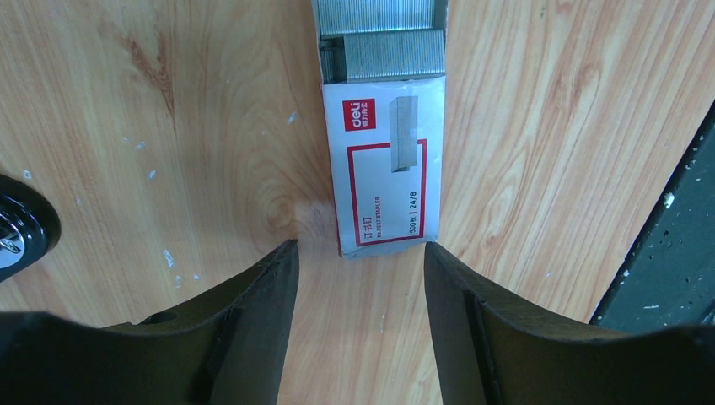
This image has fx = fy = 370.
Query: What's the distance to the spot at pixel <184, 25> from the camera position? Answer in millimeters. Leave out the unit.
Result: 107
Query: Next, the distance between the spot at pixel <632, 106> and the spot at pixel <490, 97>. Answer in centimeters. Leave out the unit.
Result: 5.8
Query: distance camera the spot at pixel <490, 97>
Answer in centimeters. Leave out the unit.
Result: 12.9
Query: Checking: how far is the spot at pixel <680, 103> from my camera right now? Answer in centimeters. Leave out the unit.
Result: 13.8
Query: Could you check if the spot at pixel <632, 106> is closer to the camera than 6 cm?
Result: no
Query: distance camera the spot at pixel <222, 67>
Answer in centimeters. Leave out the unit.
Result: 11.4
